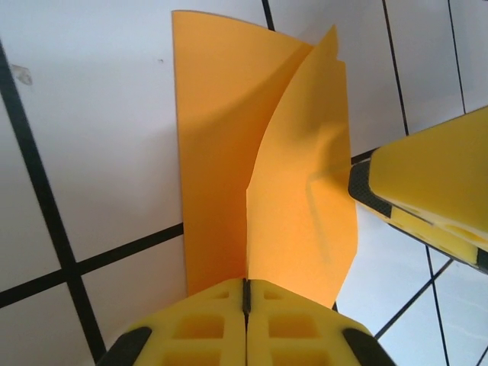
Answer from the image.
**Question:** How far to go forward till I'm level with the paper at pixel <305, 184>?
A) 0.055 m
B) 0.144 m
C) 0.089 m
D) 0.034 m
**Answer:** A) 0.055 m

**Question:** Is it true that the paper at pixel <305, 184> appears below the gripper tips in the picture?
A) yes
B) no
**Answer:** B) no

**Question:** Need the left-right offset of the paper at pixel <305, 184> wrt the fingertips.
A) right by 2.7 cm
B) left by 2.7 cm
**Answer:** A) right by 2.7 cm

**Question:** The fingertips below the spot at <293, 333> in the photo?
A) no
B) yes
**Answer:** A) no

